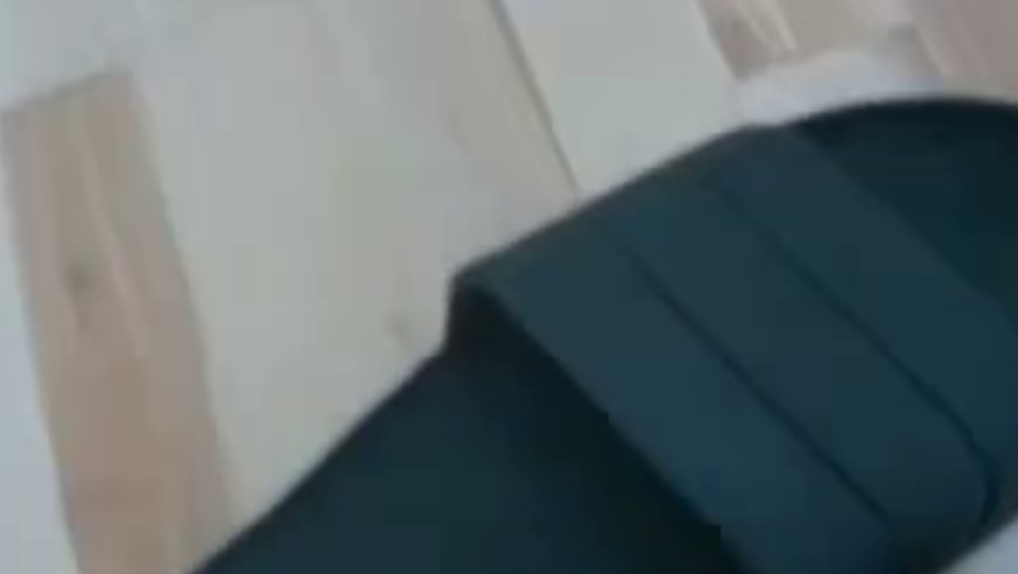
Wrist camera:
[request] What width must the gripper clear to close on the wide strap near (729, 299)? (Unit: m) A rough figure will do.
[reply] 0.08 m
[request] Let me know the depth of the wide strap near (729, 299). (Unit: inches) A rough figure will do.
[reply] 7 in
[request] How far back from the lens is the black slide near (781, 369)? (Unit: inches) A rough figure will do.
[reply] 7 in
